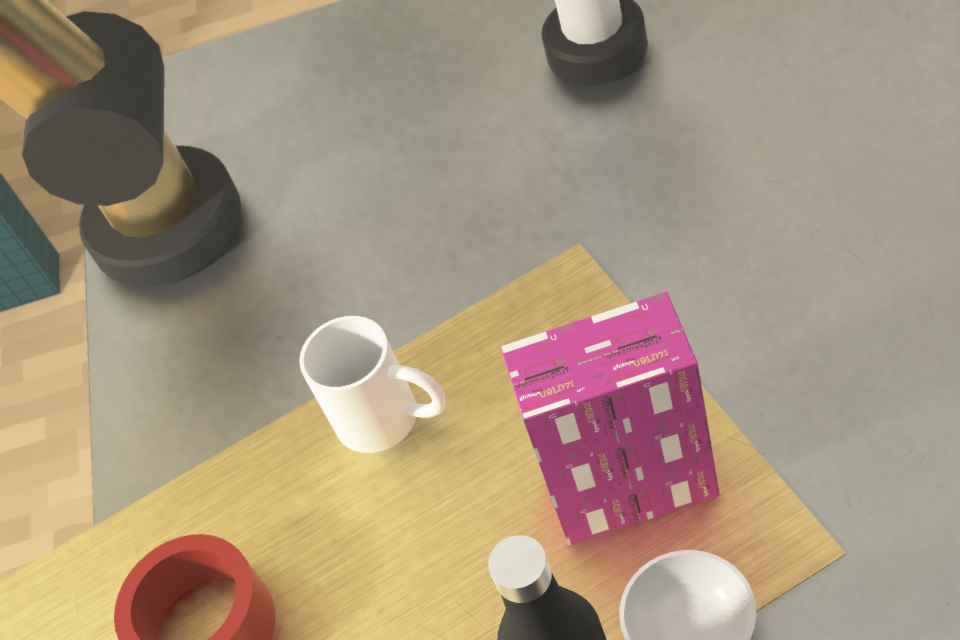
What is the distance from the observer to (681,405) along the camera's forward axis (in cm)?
87.5

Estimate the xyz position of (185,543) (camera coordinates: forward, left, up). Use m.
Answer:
(0.988, 0.208, -0.158)

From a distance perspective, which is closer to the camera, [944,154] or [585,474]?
[585,474]

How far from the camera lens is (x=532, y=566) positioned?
713 mm

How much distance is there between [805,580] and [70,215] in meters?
1.946

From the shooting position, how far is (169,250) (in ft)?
3.889

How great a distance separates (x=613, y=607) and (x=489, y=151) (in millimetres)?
449

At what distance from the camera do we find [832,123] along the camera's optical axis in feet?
3.790

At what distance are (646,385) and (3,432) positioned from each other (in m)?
1.702

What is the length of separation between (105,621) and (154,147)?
364mm

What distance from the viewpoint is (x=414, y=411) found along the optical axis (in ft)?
3.420

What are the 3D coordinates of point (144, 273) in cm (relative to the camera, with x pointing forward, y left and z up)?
(119.5, 28.6, 4.0)

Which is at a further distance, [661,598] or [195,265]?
[195,265]

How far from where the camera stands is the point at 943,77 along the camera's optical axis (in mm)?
1158

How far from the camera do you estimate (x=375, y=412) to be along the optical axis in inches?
40.14

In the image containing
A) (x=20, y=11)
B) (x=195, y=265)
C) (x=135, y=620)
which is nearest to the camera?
(x=135, y=620)

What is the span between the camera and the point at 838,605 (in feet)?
2.983
